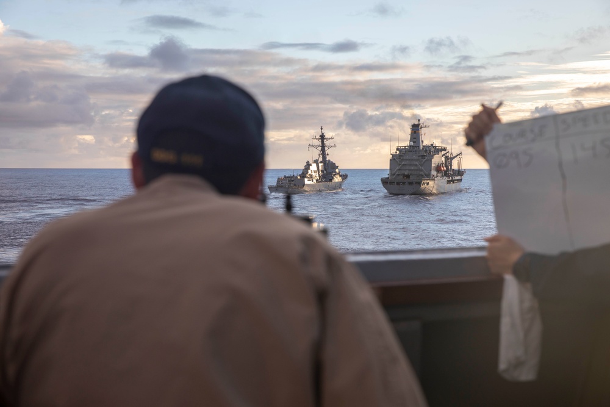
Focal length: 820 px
Q1. Estimate the camera's range to the white rag. I need it in metres.
A1. I'd estimate 2.20 metres.

Q2. Where along the depth axis is the point at (244, 130), counting from the camera in metres?
A2. I'd say 2.11 metres.

Q3. Find the depth of the point at (592, 180). I need it in metres.
A3. The camera is 2.20 metres from the point at (592, 180).

Q4. camera to the point at (549, 250) distance pls
I need it in metres.
A4. That's 2.20 metres.

Q5. Give the depth of the point at (232, 208) relative to the camera. I need it in metres.
A5. 2.10 metres from the camera.

Q6. distance from the white rag seen at (520, 331) to the point at (549, 250) in metres?
A6. Somewhere around 0.23 metres.

Q7. Give me the direct distance from the point at (232, 208) to the point at (592, 180). I need it in metres.
A7. About 0.97 metres, straight-line.

